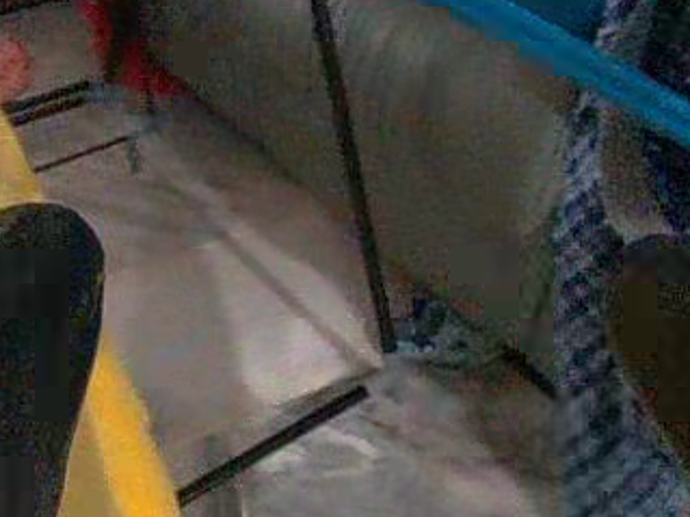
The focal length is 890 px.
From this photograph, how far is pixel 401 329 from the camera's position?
1.049 m

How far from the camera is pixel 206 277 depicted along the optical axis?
44.29 inches

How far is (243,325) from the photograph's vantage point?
3.516 ft

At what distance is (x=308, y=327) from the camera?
107.0cm

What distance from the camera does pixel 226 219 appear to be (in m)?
1.200

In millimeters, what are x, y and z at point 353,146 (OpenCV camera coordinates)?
(10, -121, 938)

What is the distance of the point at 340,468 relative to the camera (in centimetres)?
94.9

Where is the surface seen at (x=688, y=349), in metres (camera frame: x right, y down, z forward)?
(0.034, 0.009, 0.088)

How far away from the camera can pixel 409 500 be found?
926mm

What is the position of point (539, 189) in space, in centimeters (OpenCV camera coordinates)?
(17.9, -6.4, 81.0)

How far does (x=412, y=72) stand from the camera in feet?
2.843

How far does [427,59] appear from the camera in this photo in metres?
0.849

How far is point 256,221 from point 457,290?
1.115 feet
